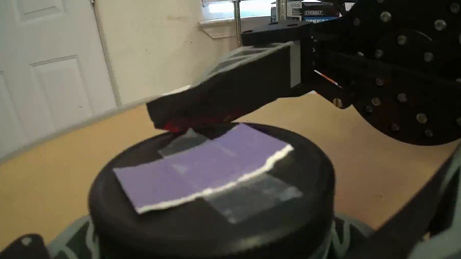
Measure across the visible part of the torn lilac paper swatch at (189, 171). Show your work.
Real size ≈ 5.0 cm
Edge pixels: (126, 194), (280, 140)
Apparent size = √((280 − 126)² + (194 − 140)²) = 163 px
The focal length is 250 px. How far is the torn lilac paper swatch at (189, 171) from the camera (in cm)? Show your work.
Depth = focal length × real size ÷ apparent size = 250 × 5.0 ÷ 163 = 7.7 cm
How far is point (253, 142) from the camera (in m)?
0.083
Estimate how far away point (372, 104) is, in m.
0.122
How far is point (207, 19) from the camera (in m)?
1.002
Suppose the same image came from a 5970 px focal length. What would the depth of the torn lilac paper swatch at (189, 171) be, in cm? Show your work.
Depth = focal length × real size ÷ apparent size = 5970 × 5.0 ÷ 163 = 183.1 cm
